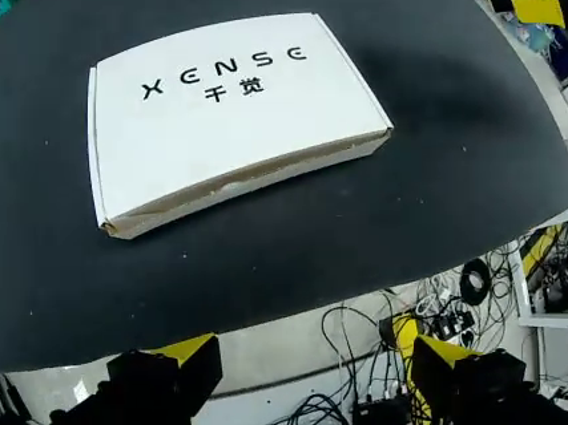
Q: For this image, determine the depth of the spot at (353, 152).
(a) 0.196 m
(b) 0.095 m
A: a
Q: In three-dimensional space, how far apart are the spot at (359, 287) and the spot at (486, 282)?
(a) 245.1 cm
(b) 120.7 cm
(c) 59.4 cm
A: b
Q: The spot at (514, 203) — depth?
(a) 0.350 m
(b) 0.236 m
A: b
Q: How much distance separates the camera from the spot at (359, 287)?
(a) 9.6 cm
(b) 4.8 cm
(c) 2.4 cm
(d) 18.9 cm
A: d
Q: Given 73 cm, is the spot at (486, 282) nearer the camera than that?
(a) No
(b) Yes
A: a
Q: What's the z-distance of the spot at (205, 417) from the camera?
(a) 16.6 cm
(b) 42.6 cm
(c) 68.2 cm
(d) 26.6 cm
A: c
